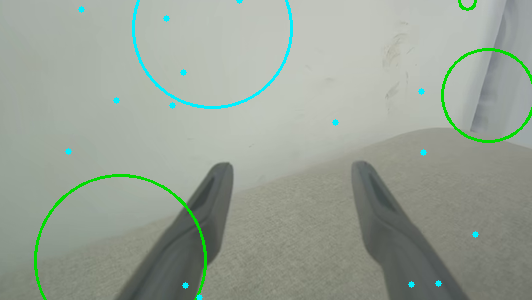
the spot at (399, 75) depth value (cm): 62.6
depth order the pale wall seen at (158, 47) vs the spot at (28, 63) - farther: pale wall seen at (158, 47)
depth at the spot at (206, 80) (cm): 41.6
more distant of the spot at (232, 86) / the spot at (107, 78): spot at (232, 86)
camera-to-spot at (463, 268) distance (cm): 19.4
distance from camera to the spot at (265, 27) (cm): 43.5
